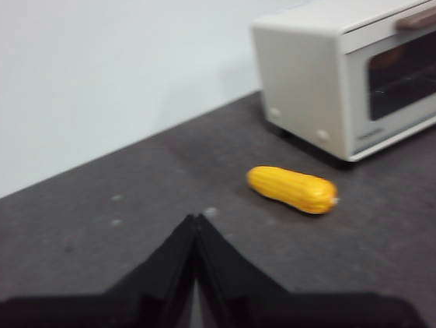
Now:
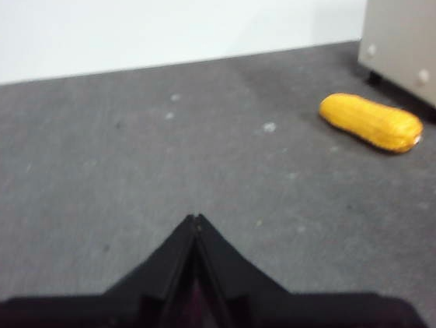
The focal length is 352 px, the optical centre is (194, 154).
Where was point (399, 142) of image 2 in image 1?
[321, 208]
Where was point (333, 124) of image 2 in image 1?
[262, 194]
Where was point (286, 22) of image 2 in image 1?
[197, 89]
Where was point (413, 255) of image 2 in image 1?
hidden
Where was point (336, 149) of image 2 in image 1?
[272, 221]
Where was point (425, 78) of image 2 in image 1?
[324, 136]
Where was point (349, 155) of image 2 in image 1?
[284, 226]
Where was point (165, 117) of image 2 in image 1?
[112, 225]
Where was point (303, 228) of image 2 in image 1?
hidden
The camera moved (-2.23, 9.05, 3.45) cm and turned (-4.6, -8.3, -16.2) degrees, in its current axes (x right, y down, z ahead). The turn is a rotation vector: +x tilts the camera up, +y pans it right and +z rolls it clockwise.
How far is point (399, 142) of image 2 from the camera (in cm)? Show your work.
Same point in image 1: (321, 208)
Lens distortion: small
With the camera's turn undone = (321, 208) rotated by (4.6, 8.3, 16.2) degrees = (362, 224)
Parallax in y = 224 − 142 = 82 px
Pixels from centre = 224 − 154 = 70 px
Depth = (focal length × move down − pixels from centre × move ahead) ÷ parallax = (352 × 9.05 − 70 × 3.45) ÷ 82 = (3185.6 − 241.5) ÷ 82 = 2944.1 ÷ 82 = 35.9 cm
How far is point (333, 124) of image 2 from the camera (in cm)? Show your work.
Same point in image 1: (262, 194)
Lens distortion: small
With the camera's turn undone = (262, 194) rotated by (4.6, 8.3, 16.2) degrees = (305, 192)
Parallax in y = 192 − 124 = 68 px
Pixels from centre = 192 − 154 = 38 px
Depth = (focal length × move down − pixels from centre × move ahead) ÷ parallax = (352 × 9.05 − 38 × 3.45) ÷ 68 = (3185.6 − 131.1) ÷ 68 = 3054.5 ÷ 68 = 44.9 cm
